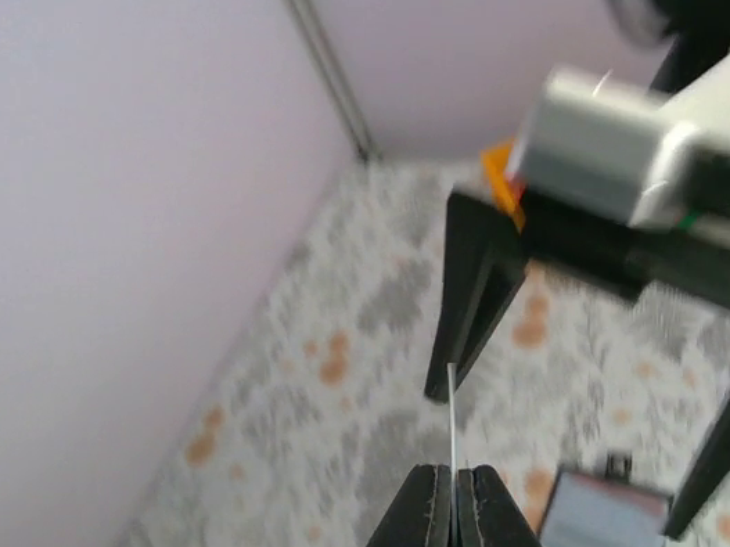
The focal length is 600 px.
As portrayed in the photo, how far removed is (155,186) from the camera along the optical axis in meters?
0.704

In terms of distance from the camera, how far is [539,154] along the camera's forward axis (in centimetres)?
15.0

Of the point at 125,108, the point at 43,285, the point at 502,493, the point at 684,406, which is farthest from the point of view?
the point at 125,108

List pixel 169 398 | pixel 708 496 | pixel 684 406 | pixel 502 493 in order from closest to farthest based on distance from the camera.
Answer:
pixel 502 493 < pixel 708 496 < pixel 684 406 < pixel 169 398

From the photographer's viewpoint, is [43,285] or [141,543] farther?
[141,543]

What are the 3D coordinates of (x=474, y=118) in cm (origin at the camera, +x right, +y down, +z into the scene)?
(17.1, -24.0, 91.6)

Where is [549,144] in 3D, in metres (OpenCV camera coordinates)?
(0.047, -0.033, 0.147)

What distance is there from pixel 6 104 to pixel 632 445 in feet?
2.094

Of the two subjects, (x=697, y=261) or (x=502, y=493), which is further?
(x=697, y=261)

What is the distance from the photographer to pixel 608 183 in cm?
14.1

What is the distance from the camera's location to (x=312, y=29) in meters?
0.896

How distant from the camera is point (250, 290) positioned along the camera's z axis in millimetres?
850

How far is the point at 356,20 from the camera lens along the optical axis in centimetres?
86.8

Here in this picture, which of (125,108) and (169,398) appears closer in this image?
(125,108)

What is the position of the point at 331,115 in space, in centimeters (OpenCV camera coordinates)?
(-5.0, -25.4, 98.4)

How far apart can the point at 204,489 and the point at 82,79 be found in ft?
1.462

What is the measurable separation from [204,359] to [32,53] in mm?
381

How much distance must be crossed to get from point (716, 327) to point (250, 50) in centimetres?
66.4

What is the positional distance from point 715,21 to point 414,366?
544 millimetres

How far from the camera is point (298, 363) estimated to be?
30.10 inches

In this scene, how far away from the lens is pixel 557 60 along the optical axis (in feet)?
2.580

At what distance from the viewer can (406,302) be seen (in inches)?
29.92

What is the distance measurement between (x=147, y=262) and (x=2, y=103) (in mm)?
209
